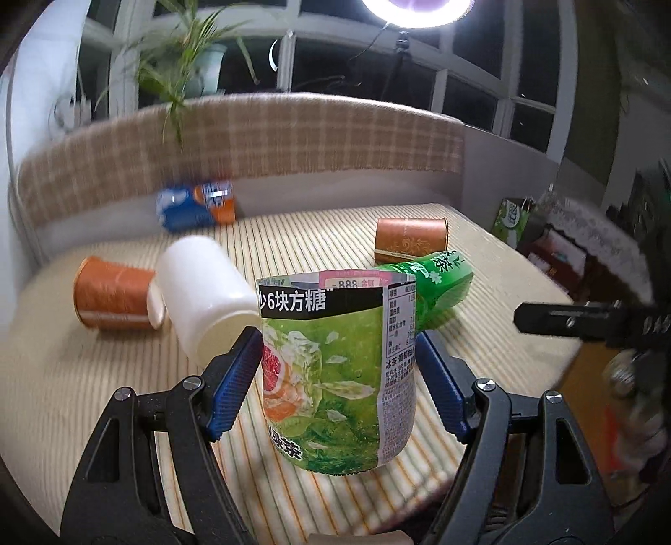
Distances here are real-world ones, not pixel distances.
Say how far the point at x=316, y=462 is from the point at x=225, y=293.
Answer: Roughly 11.6 centimetres in a straight line.
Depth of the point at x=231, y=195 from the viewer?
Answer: Roughly 33.9 centimetres.
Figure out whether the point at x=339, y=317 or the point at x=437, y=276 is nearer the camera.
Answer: The point at x=339, y=317 is the nearer one.
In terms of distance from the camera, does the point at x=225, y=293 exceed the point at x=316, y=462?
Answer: Yep
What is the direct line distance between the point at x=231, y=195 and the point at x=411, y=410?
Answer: They're about 34.3 centimetres apart.
